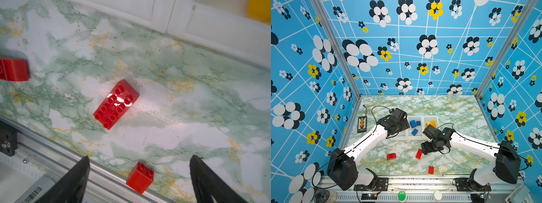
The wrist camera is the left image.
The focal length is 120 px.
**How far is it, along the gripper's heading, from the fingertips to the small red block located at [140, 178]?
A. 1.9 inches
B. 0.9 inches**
A

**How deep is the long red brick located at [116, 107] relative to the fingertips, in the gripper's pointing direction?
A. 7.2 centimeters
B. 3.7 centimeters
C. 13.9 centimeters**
A

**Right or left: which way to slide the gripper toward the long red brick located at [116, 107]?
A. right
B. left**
B

